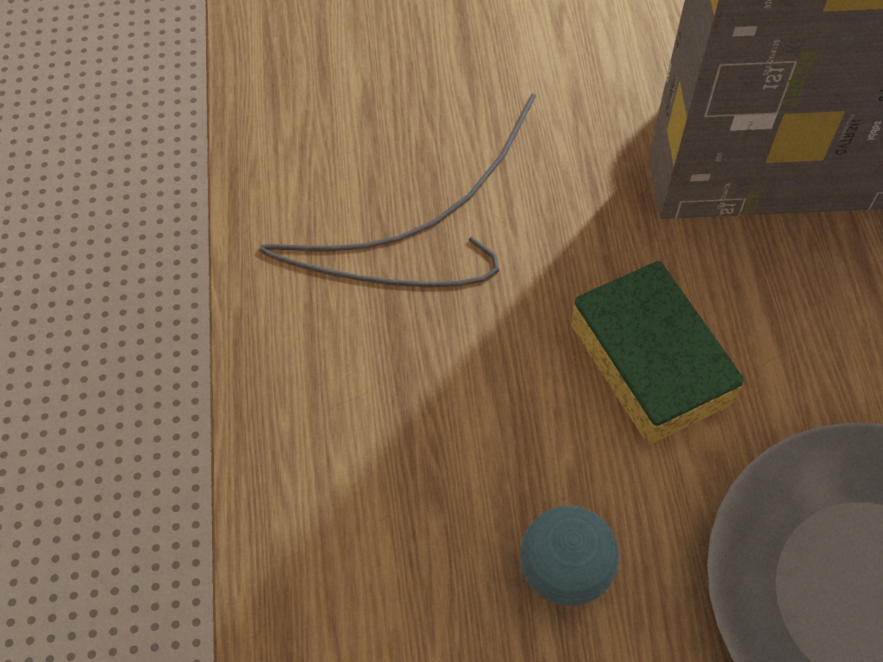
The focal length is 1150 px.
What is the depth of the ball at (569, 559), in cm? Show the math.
Actual size ≈ 5.5 cm
Endpoints: (569, 506), (569, 605)
Size in pixels = 605 - 506 = 99 px
Distance = focal length × actual size / size in pixels = 1150 × 5.5 / 99 = 63.9 cm
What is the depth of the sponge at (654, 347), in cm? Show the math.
Actual size ≈ 10.4 cm
Endpoints: (612, 281), (700, 419)
Size in pixels = √((700 - 612)² + (419 - 281)²) = 164 px
Distance = focal length × actual size / size in pixels = 1150 × 10.4 / 164 = 72.9 cm
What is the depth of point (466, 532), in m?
0.70
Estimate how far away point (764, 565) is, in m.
0.68
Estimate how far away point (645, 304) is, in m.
0.74
